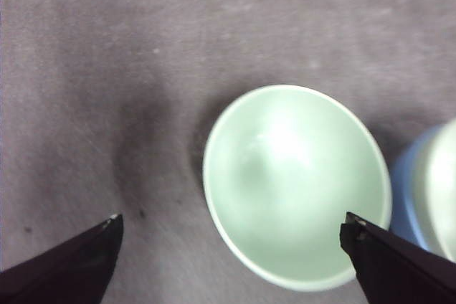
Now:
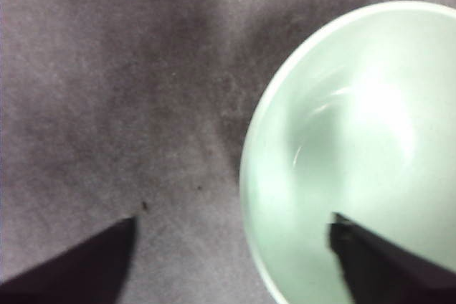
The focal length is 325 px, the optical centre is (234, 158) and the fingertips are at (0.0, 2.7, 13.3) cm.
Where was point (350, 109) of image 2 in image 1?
[269, 148]
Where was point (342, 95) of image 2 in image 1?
[262, 139]
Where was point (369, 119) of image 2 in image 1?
[281, 154]
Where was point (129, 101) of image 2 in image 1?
[134, 145]
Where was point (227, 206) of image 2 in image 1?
[198, 215]
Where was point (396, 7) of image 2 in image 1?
[283, 87]
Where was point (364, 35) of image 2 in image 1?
[268, 102]
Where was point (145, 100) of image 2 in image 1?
[144, 145]
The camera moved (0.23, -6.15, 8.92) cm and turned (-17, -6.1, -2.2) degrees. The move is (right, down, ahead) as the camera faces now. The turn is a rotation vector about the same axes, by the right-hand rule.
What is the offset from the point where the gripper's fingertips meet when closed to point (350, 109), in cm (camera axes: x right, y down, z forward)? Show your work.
In image 1: (269, 148)
Lens distortion: small
Corrected for the turn = (269, 148) rotated by (17, 6.1, 2.2) degrees = (310, 49)
Disparity in y = 49 − 109 = -60 px
Pixels from centre = 49 − 158 = -109 px
Depth = (focal length × move down − pixels from centre × move ahead) / disparity = (325 × (-6.15) − (-109) × 8.92) / (-60) = (-1998.75 − (-972.28)) / (-60) = -1026.47 / (-60) = 17.1 cm
Right of the camera = (x − centre x) × depth / focal length = (350 − 234) × 17.1 / 325 = 6.1 cm
Down from the camera = (y − centre y) × depth / focal length = (109 − 158) × 17.1 / 325 = -2.6 cm
Offset = (right, down, depth) − fingertips = (6.1, -2.6, 17.1) − (0.0, 2.7, 13.3) = (6.1, -5.3, 3.8) cm
Is that point where the fingertips would close? no
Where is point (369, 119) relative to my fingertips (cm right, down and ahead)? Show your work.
In image 1: (281, 154)
Lens distortion: small
Corrected for the turn = (281, 154) rotated by (17, 6.1, 2.2) degrees = (323, 56)
Disparity in y = 56 − 119 = -63 px
Pixels from centre = 56 − 158 = -102 px
Depth = (focal length × move down − pixels from centre × move ahead) / disparity = (325 × (-6.15) − (-102) × 8.92) / (-63) = (-1998.75 − (-909.84)) / (-63) = -1088.91 / (-63) = 17.3 cm
Right of the camera = (x − centre x) × depth / focal length = (369 − 234) × 17.3 / 325 = 7.2 cm
Down from the camera = (y − centre y) × depth / focal length = (119 − 158) × 17.3 / 325 = -2.1 cm
Offset = (right, down, depth) − fingertips = (7.2, -2.1, 17.3) − (0.0, 2.7, 13.3) = (7.2, -4.8, 4.0) cm
Is that point where the fingertips would close? no
